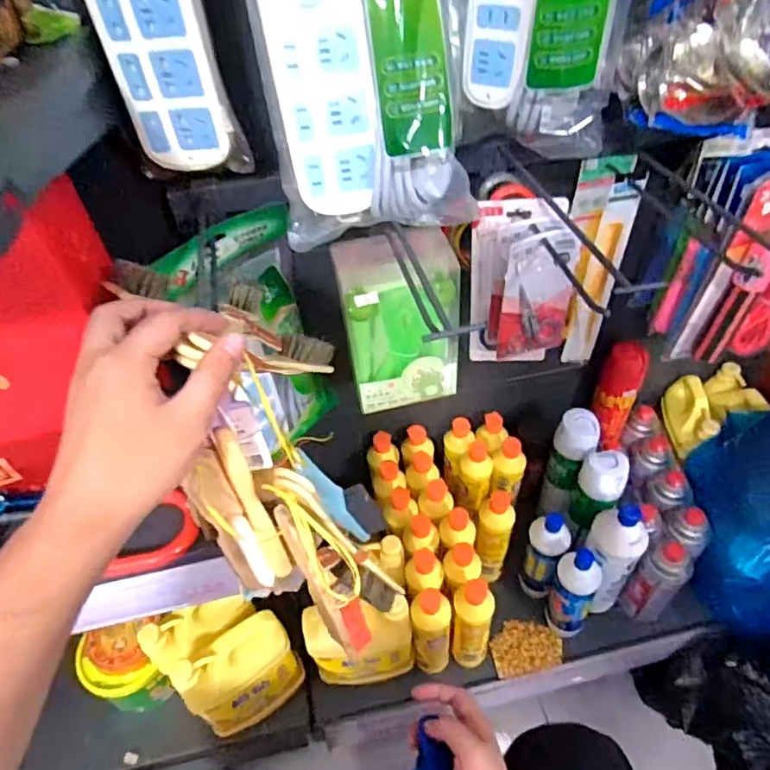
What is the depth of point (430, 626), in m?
0.757
